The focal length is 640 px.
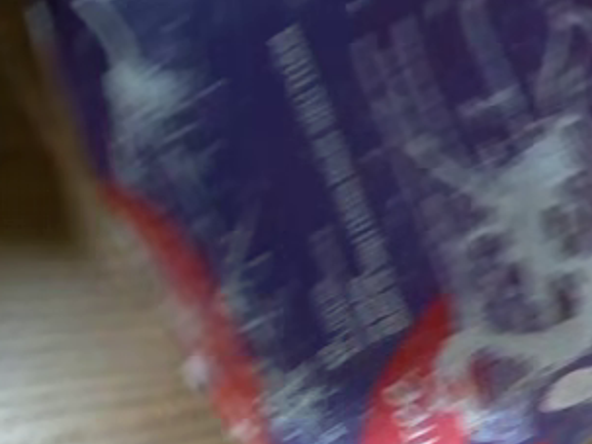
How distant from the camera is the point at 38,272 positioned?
13.2cm

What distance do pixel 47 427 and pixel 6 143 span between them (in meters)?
0.06

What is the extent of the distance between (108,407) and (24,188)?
0.05 m

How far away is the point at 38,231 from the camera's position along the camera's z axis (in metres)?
0.13

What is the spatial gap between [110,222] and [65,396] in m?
0.04

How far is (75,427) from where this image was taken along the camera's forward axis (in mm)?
141

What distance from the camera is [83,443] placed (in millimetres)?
143

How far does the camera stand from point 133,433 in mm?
148

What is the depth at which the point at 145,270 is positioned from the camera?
0.14 meters

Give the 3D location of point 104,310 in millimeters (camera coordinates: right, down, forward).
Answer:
(-41, 19, 140)

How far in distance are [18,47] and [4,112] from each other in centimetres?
1.2

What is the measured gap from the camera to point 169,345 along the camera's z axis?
0.15 m

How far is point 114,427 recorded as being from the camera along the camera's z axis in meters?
0.14

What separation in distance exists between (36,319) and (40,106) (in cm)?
4.3

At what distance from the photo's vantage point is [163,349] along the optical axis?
0.15 meters

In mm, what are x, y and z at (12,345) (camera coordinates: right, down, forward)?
(-58, 25, 132)

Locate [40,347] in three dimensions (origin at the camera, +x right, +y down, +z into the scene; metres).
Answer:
(-0.053, 0.026, 0.135)
